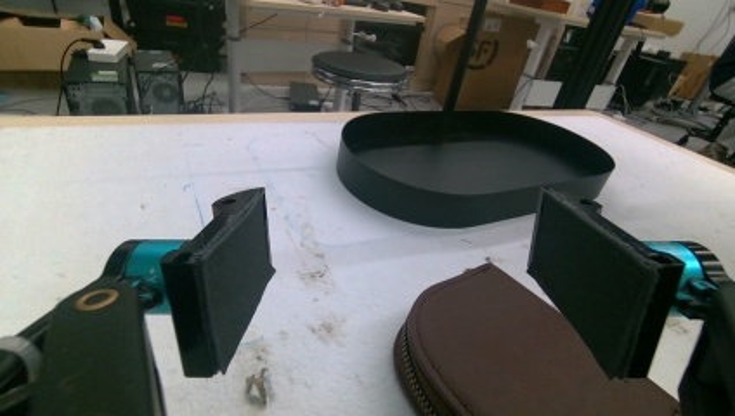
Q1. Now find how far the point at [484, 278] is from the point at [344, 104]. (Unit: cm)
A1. About 189.7 cm.

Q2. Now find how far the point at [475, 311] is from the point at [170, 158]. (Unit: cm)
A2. About 25.7 cm.

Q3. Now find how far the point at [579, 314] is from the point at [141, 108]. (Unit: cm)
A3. About 169.5 cm.

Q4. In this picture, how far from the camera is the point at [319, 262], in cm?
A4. About 22.7 cm.

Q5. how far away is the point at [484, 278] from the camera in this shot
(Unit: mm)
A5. About 195 mm.

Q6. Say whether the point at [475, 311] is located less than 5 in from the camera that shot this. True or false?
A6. False.

